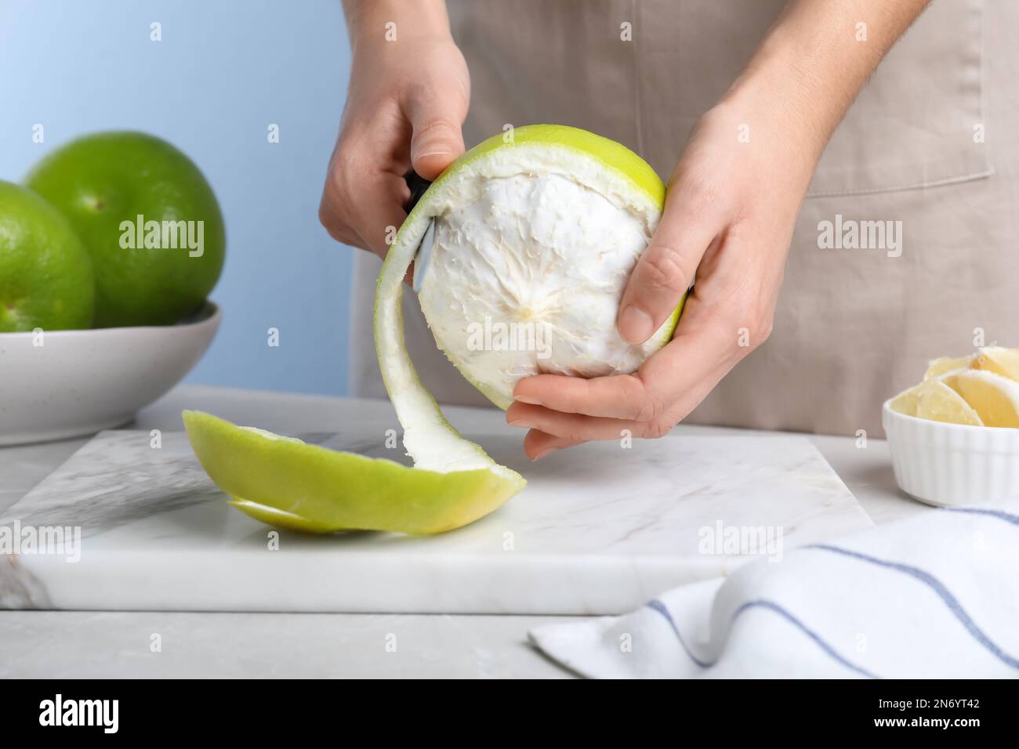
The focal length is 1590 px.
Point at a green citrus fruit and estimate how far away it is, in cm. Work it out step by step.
Location: (139, 224)
Opposite edges: (84, 136), (192, 310)
Span in pixels = √((192 − 84)² + (310 − 136)²) = 205 px
Physical span ≈ 12.5 cm
Distance = focal length × physical span / span in pixels = 1590 × 12.5 / 205 = 97.0 cm
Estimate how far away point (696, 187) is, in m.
0.728
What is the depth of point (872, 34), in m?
0.828
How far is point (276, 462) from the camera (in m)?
0.678
